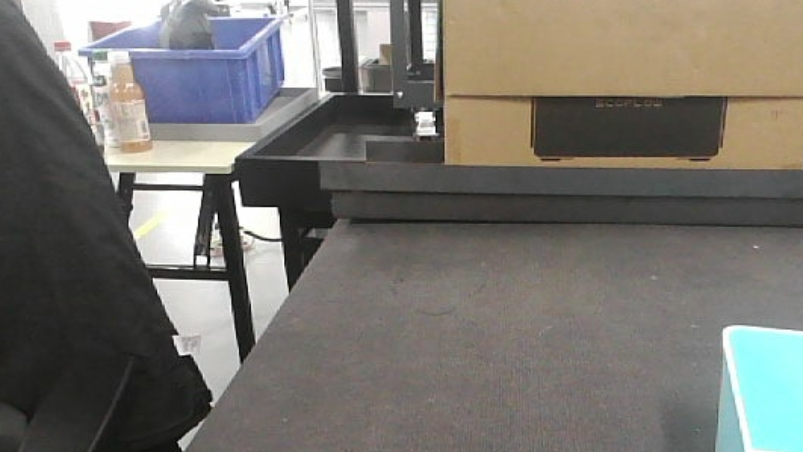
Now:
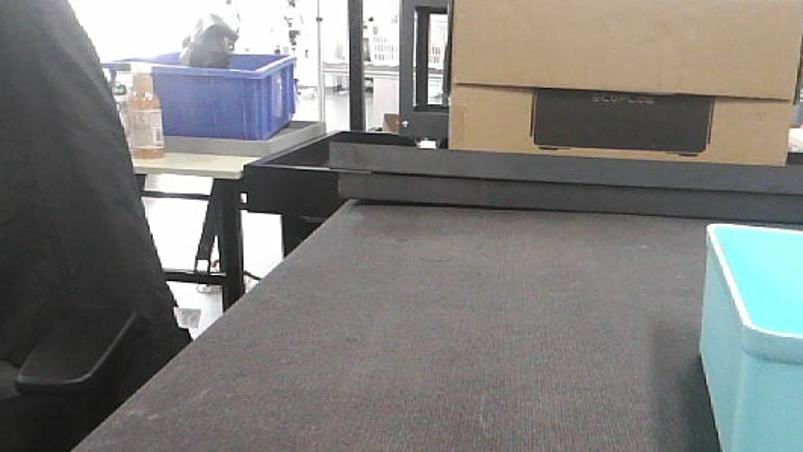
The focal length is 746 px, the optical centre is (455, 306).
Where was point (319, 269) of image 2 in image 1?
[315, 337]
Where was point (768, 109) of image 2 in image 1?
[785, 107]
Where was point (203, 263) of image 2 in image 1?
[201, 259]
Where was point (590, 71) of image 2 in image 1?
[593, 75]
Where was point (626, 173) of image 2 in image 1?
[634, 184]
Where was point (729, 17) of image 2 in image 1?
[742, 10]
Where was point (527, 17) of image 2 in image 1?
[522, 20]
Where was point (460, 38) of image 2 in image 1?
[451, 47]
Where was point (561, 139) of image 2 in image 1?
[563, 149]
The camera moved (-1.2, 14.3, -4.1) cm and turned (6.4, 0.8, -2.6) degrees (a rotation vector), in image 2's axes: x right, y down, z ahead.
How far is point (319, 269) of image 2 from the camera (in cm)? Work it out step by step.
In image 1: (315, 337)
Lens distortion: small
With the camera's turn undone = (315, 337) rotated by (-6.4, -0.8, 2.6) degrees = (299, 415)
Parallax in y = 415 - 269 = 146 px
Pixels from centre = 415 - 306 = 109 px
Depth = (focal length * move down - pixels from centre * move ahead) / parallax = (746 * 14.3 - 109 * (-4.1)) / 146 = (10667.8 - (-446.9)) / 146 = 11114.7 / 146 = 76.1 cm
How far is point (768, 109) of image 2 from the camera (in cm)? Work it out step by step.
In image 1: (785, 107)
Lens distortion: small
With the camera's turn undone = (785, 107) rotated by (-6.4, -0.8, 2.6) degrees = (772, 209)
Parallax in y = 209 - 109 = 100 px
Pixels from centre = 209 - 306 = -97 px
Depth = (focal length * move down - pixels from centre * move ahead) / parallax = (746 * 14.3 - (-97) * (-4.1)) / 100 = (10667.8 - 397.7) / 100 = 10270.1 / 100 = 102.7 cm
